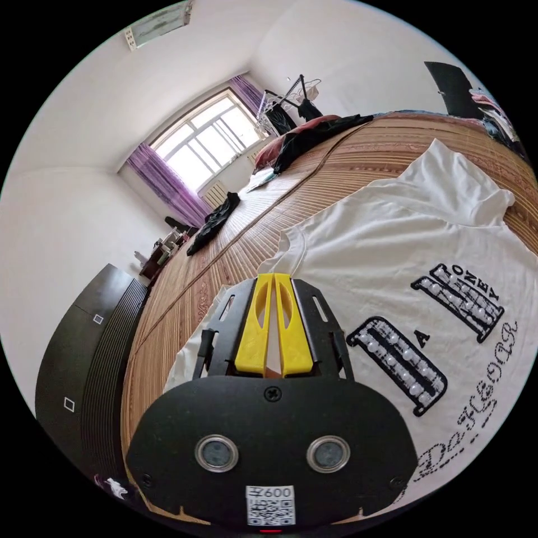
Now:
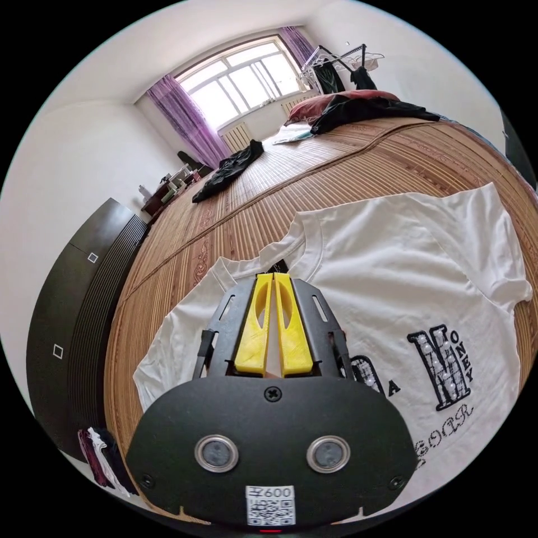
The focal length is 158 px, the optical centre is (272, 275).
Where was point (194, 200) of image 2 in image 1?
[189, 253]
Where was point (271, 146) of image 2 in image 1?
[245, 194]
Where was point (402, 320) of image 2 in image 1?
[399, 274]
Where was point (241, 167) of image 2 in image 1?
[224, 217]
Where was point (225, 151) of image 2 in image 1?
[207, 209]
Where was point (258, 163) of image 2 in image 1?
[237, 210]
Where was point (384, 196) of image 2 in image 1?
[348, 196]
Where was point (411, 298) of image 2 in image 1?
[400, 257]
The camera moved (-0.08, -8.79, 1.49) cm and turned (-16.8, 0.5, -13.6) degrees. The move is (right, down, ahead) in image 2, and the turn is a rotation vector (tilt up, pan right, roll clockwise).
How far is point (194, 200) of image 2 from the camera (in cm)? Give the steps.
Same point in image 1: (189, 253)
Lens distortion: too large to triangulate
Estimated depth ≈ 110.8 cm
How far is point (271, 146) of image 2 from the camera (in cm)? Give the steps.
Same point in image 1: (245, 194)
Lens distortion: too large to triangulate
Estimated depth ≈ 112.4 cm
